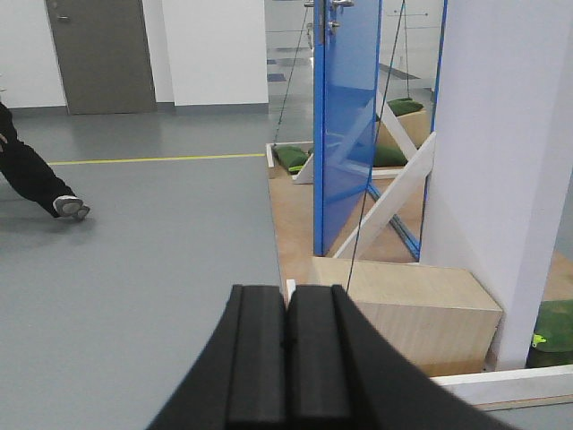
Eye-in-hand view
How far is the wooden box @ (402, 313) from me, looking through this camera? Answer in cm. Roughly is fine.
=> 116
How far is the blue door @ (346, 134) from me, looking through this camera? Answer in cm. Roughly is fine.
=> 198
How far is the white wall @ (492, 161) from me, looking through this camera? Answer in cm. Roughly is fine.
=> 120
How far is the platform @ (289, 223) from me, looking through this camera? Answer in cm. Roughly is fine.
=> 226
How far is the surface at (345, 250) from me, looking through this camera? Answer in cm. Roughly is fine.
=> 172
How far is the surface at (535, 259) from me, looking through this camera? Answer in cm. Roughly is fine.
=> 110
